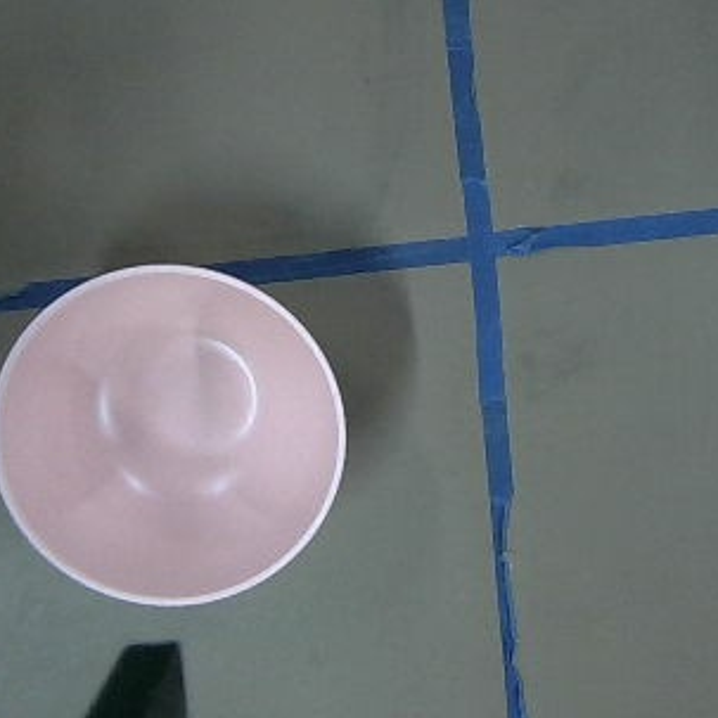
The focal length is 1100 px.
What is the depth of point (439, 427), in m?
0.438
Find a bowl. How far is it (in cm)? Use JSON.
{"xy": [167, 411], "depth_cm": 42.3}
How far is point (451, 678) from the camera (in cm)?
45.0
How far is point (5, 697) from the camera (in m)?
0.441
